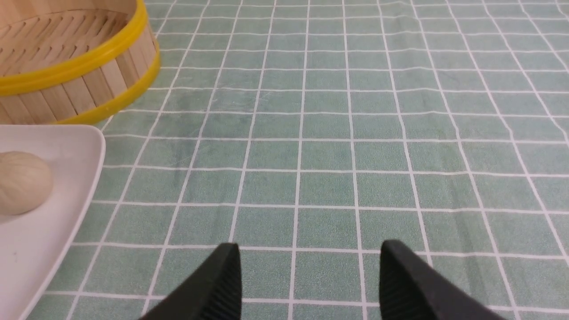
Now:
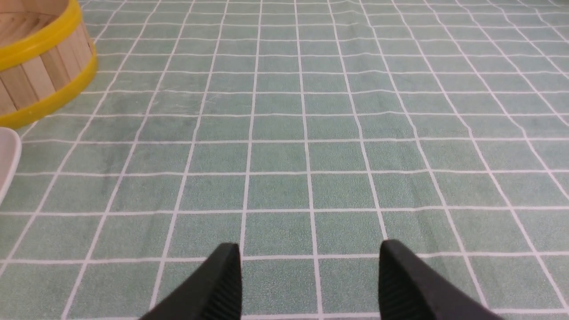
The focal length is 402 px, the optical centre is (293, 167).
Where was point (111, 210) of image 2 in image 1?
[183, 201]
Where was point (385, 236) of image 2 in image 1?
[423, 235]
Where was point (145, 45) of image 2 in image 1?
[202, 40]
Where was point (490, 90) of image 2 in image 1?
[535, 89]
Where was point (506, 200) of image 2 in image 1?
[542, 204]
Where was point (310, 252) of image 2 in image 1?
[355, 247]
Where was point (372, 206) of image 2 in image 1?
[413, 206]
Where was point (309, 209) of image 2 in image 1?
[354, 206]
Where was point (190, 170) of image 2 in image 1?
[248, 166]
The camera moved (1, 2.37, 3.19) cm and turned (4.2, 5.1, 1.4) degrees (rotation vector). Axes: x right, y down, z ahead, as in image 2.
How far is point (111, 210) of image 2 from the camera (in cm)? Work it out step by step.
Same point in image 1: (183, 201)
Lens distortion: small
Without the rotation = (183, 201) rotated by (-4.2, -5.1, -1.4) degrees = (143, 236)
Shift in x = 143 - 111 = 32 px
Pixels from centre = 143 - 293 = -150 px
Depth = (focal length · move right - pixels from centre · move ahead) / shift = (402 · 1 - (-150) · 3.19) / 32 = (402 - (-478.5)) / 32 = 880.5 / 32 = 27.5 cm
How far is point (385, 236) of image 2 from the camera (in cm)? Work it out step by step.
Same point in image 1: (423, 235)
Lens distortion: small
Without the rotation = (423, 235) rotated by (-4.2, -5.1, -1.4) degrees = (388, 261)
Shift in y = 261 - 236 = 25 px
Pixels from centre = 261 - 167 = 94 px
Depth = (focal length · move down - pixels from centre · move ahead) / shift = (402 · 2.37 - 94 · 3.19) / 25 = (952.74 - 299.86) / 25 = 652.88 / 25 = 26.1 cm
